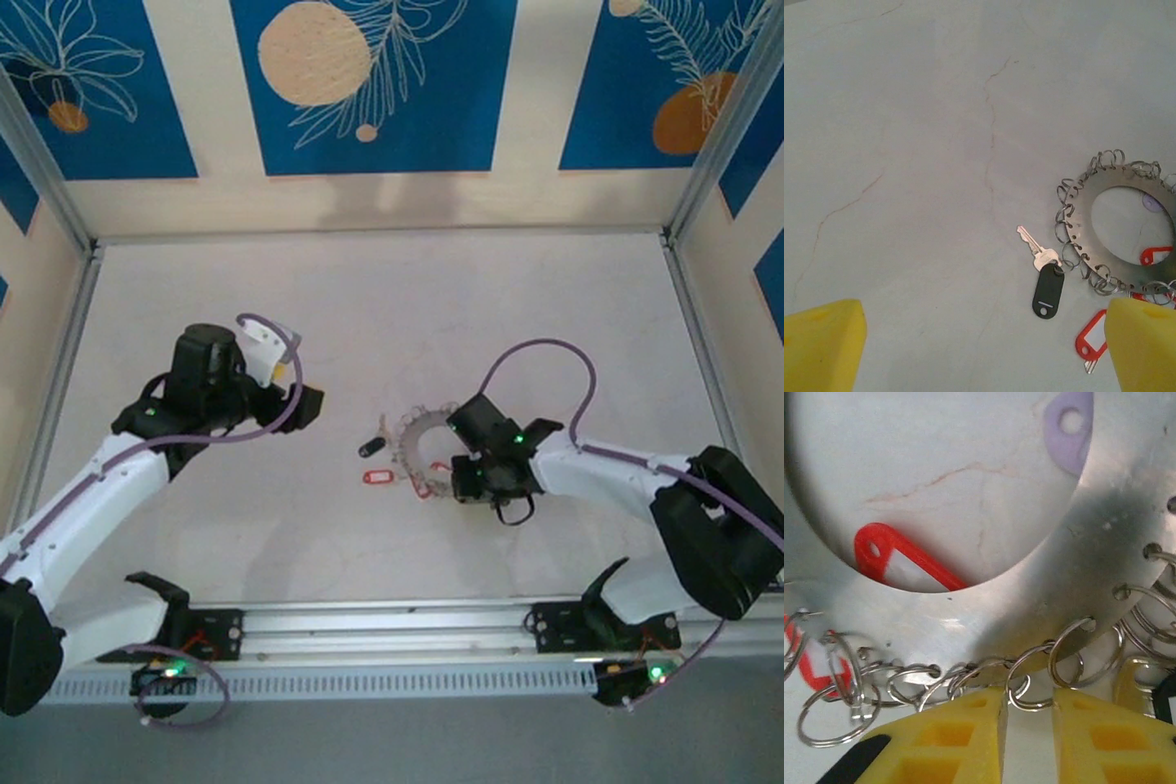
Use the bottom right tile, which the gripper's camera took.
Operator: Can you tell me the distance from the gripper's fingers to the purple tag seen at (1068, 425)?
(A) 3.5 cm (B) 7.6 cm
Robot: B
